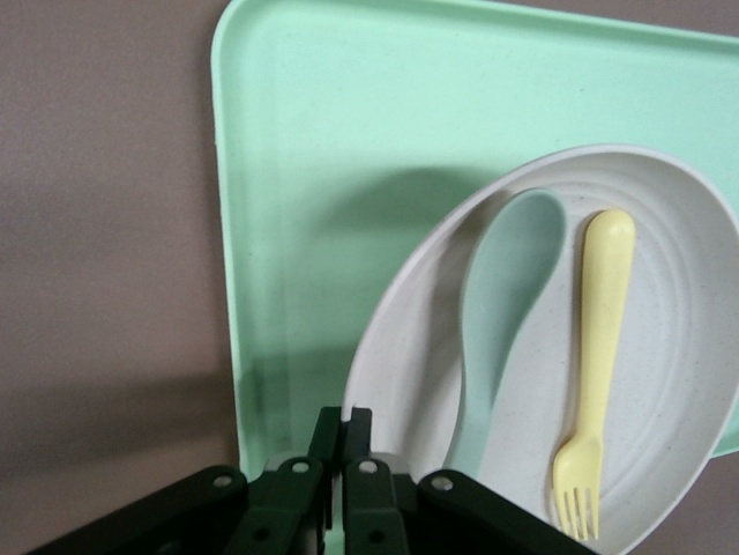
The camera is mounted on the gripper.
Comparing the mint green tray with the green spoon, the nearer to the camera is the green spoon.
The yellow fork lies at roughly 17.6 centimetres from the camera.
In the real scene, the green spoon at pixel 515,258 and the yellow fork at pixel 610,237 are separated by 4.7 centimetres, point to point.
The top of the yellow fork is 6.1 centimetres above the table.
